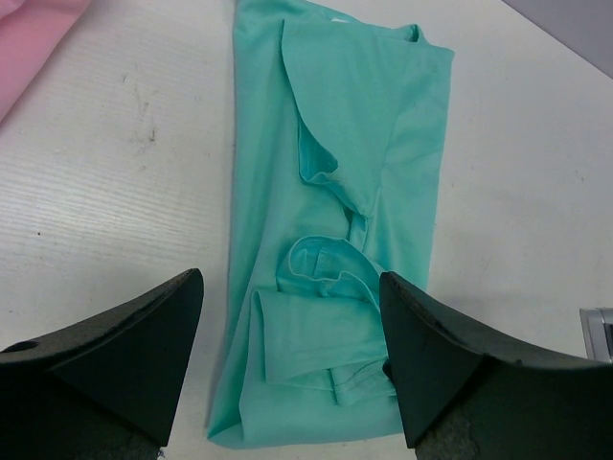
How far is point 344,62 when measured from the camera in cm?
31.7

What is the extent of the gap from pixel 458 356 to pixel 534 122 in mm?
505

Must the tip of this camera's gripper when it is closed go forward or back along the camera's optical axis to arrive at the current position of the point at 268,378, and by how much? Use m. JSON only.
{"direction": "forward", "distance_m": 0.107}

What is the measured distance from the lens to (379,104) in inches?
13.21

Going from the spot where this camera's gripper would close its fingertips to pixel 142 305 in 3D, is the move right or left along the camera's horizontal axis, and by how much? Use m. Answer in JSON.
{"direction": "left", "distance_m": 0.040}

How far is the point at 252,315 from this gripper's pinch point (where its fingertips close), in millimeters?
134

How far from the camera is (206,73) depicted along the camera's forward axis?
0.937ft

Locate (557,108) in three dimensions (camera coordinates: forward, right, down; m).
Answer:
(0.497, 0.338, -0.167)

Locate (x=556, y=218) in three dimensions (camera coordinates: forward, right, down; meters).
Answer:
(0.488, 0.329, -0.021)

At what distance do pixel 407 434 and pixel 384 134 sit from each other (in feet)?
0.893

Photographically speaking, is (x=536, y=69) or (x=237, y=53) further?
(x=536, y=69)

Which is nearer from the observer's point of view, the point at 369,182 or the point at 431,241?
the point at 369,182

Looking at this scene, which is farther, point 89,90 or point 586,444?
point 89,90

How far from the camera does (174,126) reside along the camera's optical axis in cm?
27.4

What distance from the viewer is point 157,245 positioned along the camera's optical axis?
26.7 cm

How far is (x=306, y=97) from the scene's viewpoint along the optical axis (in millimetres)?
296

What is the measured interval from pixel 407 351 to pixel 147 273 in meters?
0.207

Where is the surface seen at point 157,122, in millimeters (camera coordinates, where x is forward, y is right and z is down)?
(269, -105, -80)

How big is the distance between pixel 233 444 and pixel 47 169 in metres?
0.222

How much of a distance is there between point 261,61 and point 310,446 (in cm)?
31.8

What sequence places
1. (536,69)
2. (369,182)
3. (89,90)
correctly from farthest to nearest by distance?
(536,69)
(369,182)
(89,90)

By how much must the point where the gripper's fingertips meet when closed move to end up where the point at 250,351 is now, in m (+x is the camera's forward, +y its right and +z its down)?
(0.117, -0.033, 0.066)

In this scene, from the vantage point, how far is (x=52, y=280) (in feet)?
0.778

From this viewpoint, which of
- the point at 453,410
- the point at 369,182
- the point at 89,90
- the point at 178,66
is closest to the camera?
the point at 453,410

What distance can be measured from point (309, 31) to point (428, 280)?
0.254 metres

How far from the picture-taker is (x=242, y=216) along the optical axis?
11.31 inches

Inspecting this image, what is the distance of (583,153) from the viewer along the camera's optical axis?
522 mm
